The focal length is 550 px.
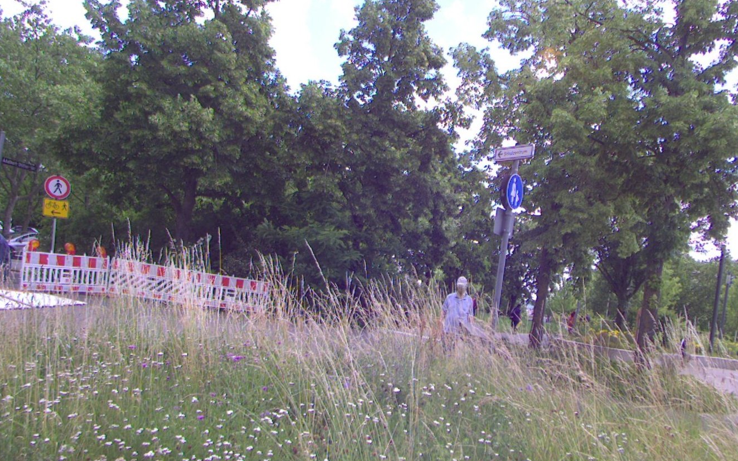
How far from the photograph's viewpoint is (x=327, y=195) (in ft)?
56.7

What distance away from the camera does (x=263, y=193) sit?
58.4 ft

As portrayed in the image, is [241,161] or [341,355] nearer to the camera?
[341,355]

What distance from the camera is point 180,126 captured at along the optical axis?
15.2 metres

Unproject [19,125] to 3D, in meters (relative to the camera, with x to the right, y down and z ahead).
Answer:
(-18.93, -5.40, 32.92)

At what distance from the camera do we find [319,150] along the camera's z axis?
18515 millimetres

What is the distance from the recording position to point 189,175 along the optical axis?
63.7 feet

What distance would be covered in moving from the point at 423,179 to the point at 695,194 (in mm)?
8248

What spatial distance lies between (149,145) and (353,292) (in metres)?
7.13

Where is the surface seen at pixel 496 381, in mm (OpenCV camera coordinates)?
(1239, 1410, 5172)

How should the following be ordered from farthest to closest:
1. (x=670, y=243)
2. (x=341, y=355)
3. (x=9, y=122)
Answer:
(x=9, y=122) → (x=670, y=243) → (x=341, y=355)

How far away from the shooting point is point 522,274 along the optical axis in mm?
51644

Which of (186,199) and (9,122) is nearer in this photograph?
(186,199)

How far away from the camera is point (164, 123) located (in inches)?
603

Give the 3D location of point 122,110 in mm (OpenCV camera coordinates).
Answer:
(-6913, -3205, 16832)

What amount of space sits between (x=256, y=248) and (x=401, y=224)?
506 centimetres

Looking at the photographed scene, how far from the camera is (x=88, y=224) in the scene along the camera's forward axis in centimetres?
2000

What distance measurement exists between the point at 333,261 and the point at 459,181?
80.6 feet

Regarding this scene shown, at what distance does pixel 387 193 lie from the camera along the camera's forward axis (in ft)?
62.4

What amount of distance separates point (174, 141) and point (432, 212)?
8.26 meters

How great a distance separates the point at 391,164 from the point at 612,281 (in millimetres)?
15789

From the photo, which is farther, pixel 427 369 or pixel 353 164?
pixel 353 164

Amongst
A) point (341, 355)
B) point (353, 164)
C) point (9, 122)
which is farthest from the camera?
point (9, 122)
